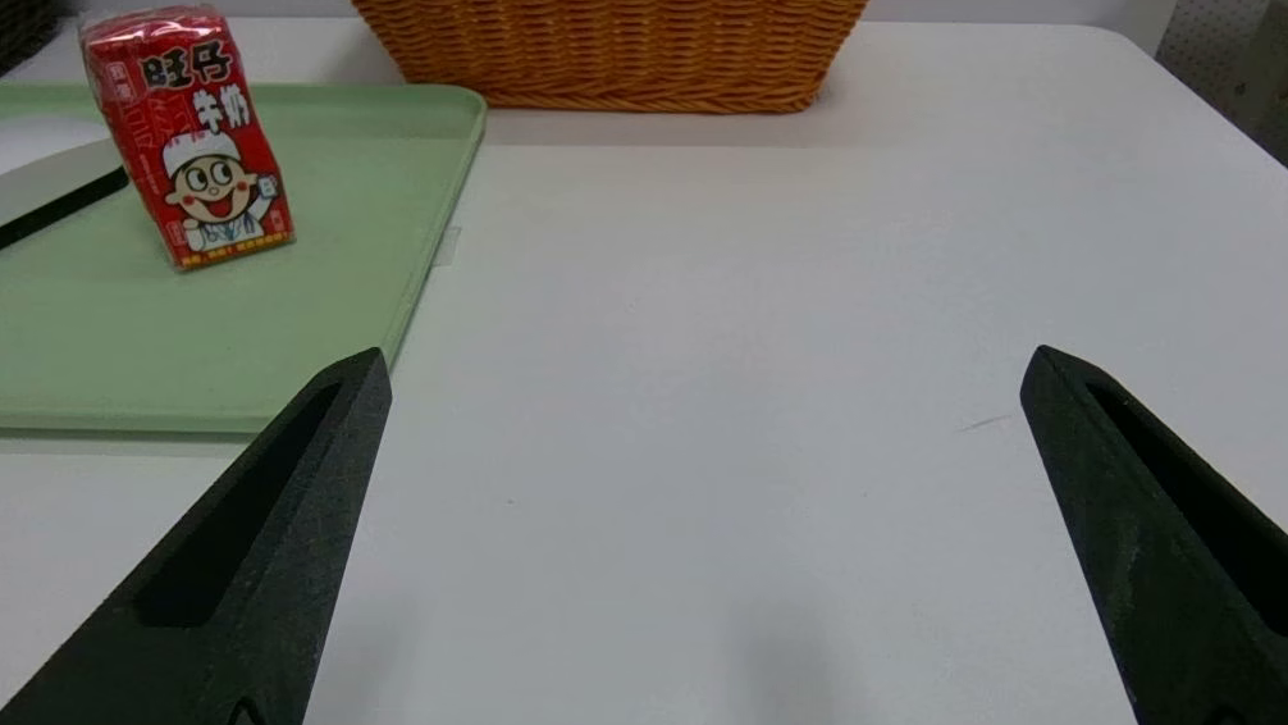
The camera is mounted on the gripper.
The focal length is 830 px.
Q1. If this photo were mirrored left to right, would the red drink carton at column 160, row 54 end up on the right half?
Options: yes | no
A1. yes

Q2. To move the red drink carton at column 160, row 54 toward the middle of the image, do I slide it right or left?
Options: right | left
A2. right

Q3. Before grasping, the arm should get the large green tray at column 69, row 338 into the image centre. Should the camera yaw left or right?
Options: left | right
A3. left

